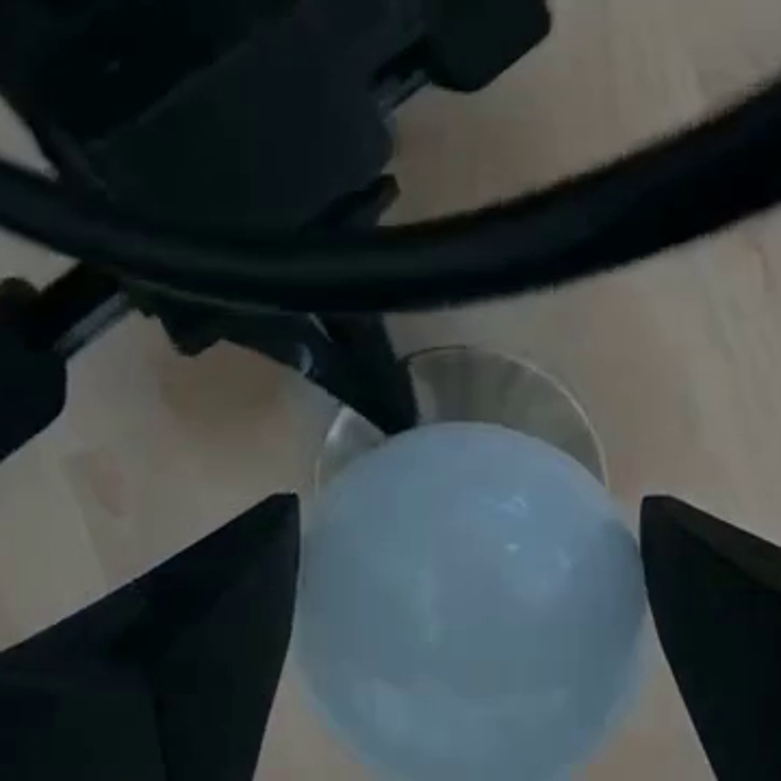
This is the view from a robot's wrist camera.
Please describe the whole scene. Two dark gripper fingers hold a smooth, pale, rounded object above a light wooden surface. Behind it is the round rim of something clear, with the dark tip of another mechanical device beside it. A thick black cable curves across the upper part of the view, and the lighting is dim.
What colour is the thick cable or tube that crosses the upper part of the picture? Black
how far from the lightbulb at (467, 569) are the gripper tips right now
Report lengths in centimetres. 0.8 centimetres.
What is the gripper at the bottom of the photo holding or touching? It is holding a smooth, round, pale object between its two dark fingers.
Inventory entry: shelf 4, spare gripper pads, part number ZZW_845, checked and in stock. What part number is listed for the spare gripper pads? ZZW_845
